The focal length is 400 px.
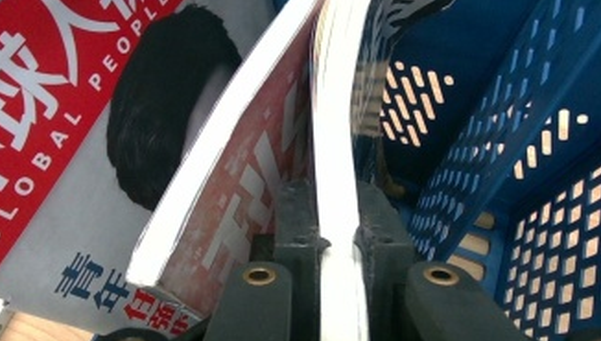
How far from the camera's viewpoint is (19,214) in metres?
0.13

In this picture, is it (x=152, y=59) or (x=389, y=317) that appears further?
(x=152, y=59)

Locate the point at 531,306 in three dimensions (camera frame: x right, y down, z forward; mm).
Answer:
(153, 90, 263)

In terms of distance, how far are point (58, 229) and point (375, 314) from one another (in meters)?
0.13

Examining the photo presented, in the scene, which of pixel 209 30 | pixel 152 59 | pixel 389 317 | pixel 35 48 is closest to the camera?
pixel 389 317

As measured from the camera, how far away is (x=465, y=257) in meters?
0.34

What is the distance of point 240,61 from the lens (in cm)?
23.4

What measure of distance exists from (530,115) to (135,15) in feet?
0.51

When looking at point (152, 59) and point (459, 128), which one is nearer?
point (152, 59)

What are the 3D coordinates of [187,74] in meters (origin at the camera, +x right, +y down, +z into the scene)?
(-0.055, -0.047, 0.195)

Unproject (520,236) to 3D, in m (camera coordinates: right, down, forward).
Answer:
(0.175, 0.053, 0.319)

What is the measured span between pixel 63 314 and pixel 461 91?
25.0 centimetres

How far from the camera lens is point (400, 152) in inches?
13.45

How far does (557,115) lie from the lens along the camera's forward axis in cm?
25.1

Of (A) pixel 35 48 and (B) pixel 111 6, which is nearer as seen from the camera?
(A) pixel 35 48

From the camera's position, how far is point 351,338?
69 mm

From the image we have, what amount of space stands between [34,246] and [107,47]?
7.9 cm

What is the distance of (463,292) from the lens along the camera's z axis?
65 mm

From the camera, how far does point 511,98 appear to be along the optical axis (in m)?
0.18

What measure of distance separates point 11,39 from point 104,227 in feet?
0.25

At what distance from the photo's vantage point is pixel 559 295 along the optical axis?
236 millimetres

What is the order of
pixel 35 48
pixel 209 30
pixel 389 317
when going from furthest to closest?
pixel 209 30
pixel 35 48
pixel 389 317

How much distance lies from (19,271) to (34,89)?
0.06m
